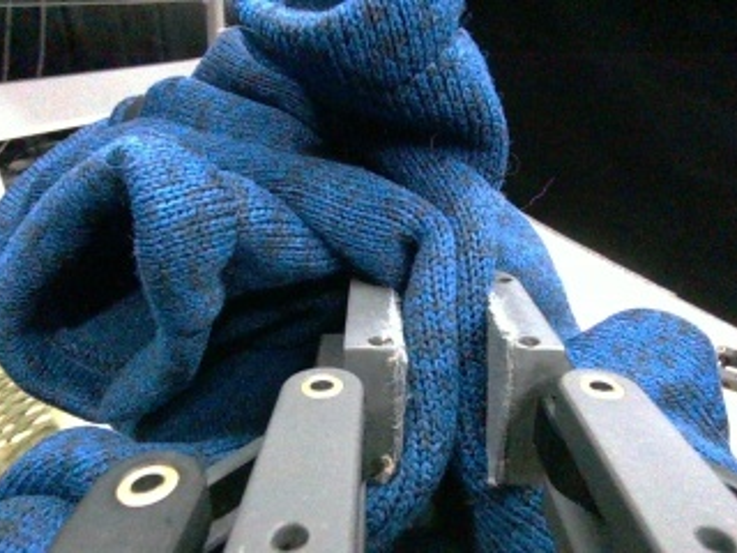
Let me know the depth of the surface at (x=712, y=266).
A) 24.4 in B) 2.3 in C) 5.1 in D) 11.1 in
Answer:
A
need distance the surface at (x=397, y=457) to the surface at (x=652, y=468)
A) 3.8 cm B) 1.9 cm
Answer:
A
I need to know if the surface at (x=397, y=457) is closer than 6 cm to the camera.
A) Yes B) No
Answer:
B
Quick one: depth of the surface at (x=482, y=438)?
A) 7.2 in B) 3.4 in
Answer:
B
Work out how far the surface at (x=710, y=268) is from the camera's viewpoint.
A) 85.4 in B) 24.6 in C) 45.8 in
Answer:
B
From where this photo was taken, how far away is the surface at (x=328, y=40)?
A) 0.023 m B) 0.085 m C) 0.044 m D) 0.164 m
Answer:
B
